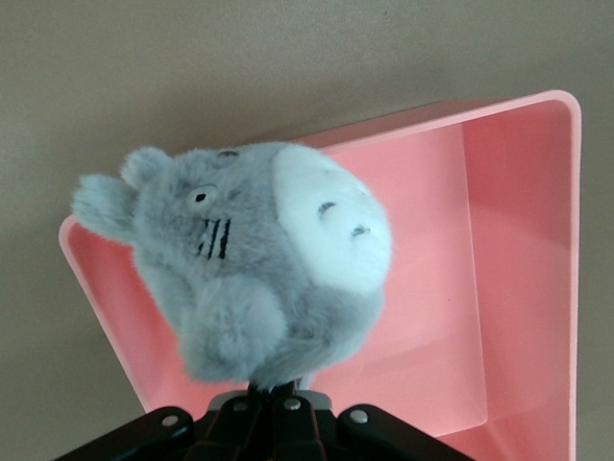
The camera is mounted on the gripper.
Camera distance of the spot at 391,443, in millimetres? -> 98 millimetres
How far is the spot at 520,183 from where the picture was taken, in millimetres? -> 230 millimetres
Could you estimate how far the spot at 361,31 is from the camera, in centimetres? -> 24.9 centimetres
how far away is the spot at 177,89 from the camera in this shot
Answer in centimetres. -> 25.1 centimetres
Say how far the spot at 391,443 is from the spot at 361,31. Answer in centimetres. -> 23.2 centimetres
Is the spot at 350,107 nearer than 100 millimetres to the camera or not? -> No
